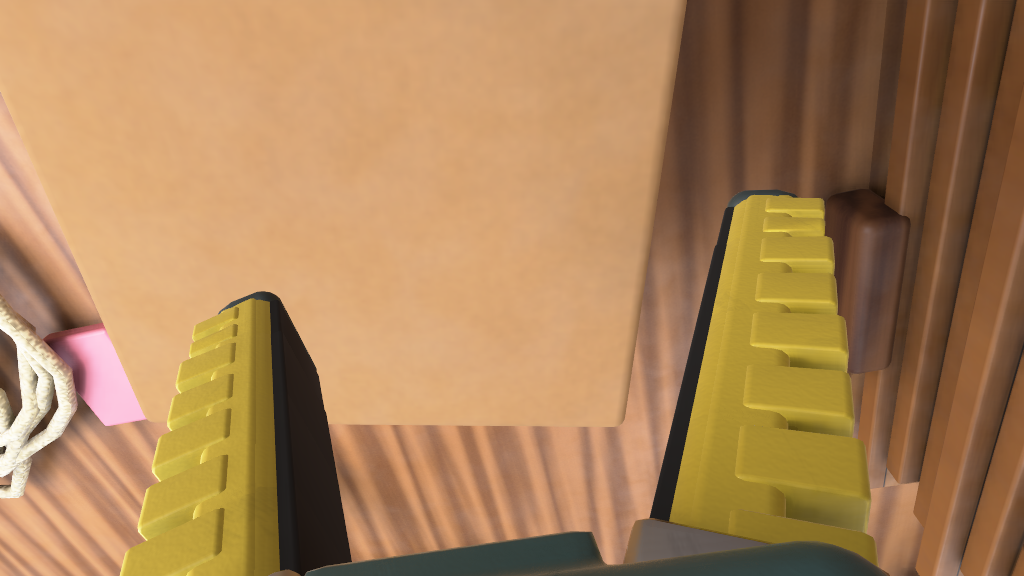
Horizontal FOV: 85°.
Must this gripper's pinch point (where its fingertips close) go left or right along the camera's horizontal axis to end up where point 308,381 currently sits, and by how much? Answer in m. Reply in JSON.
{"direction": "left", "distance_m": 0.045}

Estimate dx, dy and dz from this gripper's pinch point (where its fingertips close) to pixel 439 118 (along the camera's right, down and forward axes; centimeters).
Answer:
(-3.0, -7.7, 11.0)

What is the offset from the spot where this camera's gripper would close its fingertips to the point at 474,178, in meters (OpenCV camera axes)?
(-0.016, -0.053, 0.124)

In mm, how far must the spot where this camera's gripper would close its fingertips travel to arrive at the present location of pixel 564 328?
172

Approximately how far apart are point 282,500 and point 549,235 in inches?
8.41

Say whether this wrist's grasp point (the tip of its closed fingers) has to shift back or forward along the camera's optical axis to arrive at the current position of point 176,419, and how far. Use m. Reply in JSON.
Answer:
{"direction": "back", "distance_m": 0.041}

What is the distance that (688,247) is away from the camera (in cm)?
52.8

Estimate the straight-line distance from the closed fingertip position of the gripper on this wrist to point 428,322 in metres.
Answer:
0.17

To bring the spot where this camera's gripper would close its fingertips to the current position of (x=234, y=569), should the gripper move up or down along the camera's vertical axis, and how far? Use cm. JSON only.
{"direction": "down", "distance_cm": 3.3}

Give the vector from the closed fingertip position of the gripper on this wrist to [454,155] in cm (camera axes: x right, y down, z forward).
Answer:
(-2.4, -6.2, 11.9)

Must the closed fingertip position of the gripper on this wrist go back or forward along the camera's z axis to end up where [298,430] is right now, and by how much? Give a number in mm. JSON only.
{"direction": "back", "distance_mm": 41}

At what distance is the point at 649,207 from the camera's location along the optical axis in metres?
0.27

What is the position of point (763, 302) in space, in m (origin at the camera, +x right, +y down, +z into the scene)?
(0.040, 0.002, 0.090)

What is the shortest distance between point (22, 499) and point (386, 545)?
46.3 centimetres

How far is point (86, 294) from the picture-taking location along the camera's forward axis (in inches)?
22.02

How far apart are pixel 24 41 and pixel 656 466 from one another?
66.5 centimetres

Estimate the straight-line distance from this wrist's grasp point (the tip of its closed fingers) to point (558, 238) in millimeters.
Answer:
145

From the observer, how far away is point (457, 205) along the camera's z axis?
0.892 feet

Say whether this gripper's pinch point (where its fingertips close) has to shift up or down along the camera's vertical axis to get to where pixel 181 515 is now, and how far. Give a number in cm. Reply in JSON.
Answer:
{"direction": "down", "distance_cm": 3.1}

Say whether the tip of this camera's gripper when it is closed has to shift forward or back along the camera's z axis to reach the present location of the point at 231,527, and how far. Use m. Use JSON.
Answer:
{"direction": "back", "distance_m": 0.065}
